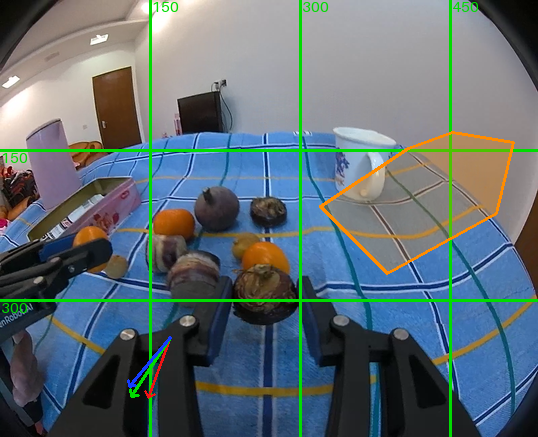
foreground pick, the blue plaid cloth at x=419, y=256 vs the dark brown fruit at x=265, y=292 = The dark brown fruit.
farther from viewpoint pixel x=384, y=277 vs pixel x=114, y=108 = Pixel x=114, y=108.
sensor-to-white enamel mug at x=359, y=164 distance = 25 cm.
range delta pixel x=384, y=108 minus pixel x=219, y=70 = -62 cm.
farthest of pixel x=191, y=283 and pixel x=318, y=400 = Pixel x=191, y=283.
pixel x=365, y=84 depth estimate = 85 cm.
